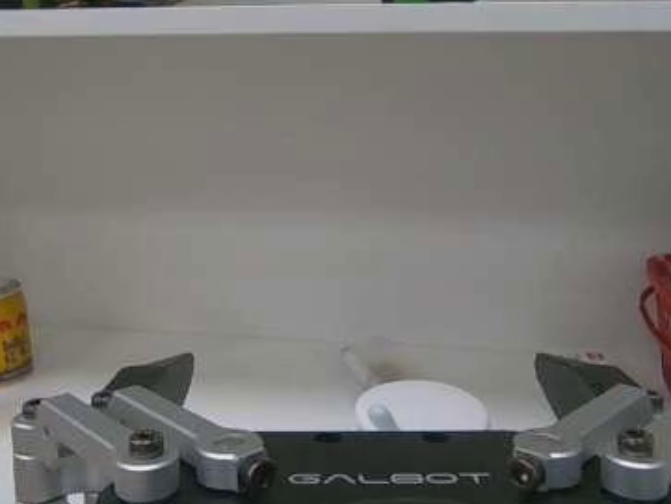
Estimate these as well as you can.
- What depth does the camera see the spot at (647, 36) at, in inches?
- 26.1 inches
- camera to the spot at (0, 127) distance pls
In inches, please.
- 30.6 inches
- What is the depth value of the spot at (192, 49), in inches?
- 28.5 inches
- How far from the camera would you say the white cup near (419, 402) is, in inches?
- 19.1 inches
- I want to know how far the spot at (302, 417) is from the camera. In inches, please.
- 25.7 inches
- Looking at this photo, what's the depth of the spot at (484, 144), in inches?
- 28.1 inches
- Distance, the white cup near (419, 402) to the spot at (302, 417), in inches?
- 7.6 inches
